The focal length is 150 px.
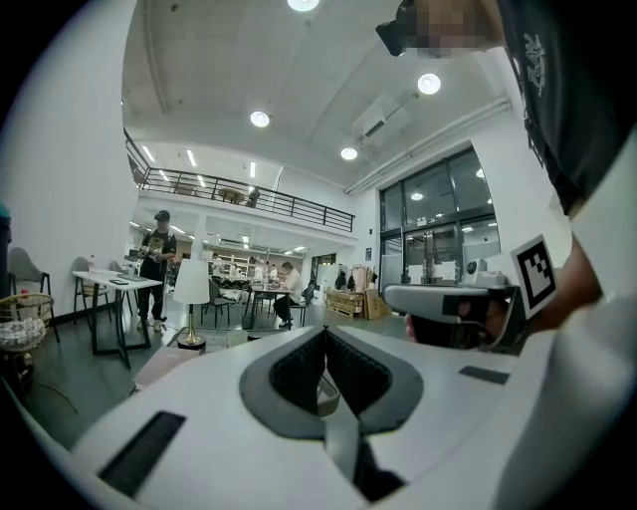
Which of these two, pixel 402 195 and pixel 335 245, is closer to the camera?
pixel 402 195

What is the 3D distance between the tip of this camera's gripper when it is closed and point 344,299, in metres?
4.145

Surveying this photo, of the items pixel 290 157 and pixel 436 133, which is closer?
pixel 436 133

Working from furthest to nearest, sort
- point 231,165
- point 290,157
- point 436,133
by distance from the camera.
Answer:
1. point 231,165
2. point 290,157
3. point 436,133

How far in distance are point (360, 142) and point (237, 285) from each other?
19.792ft

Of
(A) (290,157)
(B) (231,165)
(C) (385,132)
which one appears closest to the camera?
(C) (385,132)

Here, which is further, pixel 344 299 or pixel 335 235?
pixel 335 235

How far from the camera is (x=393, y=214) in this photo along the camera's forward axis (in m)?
4.796

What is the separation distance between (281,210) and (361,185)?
3.232 m

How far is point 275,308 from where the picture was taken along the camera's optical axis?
2.556 metres

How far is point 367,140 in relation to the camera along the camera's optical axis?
3966 mm

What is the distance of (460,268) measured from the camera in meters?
2.711

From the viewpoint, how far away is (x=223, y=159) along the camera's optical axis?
502.1cm

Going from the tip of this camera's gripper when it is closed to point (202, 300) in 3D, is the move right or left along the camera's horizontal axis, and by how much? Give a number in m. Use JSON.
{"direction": "left", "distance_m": 0.482}

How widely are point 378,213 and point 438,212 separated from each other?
2.102 meters

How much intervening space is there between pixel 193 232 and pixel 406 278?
26.768 ft

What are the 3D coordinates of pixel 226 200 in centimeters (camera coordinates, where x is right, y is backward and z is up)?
(-315.6, -438.6, 180.6)

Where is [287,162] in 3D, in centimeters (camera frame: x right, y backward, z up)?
(-120.4, -480.0, 327.0)

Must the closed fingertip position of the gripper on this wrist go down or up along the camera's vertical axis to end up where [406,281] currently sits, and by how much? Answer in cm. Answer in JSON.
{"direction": "down", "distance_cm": 71.8}

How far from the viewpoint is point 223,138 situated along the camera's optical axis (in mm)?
3662

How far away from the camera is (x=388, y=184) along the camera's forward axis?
4843mm

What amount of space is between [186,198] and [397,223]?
6.420m

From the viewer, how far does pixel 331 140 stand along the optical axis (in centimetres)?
447.8

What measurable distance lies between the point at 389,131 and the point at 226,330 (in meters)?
5.776

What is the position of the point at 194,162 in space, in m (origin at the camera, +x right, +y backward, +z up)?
(-5.524, -4.807, 4.022)

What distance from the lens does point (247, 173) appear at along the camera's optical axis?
604.4 cm

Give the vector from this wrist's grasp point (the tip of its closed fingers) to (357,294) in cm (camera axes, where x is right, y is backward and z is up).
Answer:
(95.8, -371.2, -99.0)
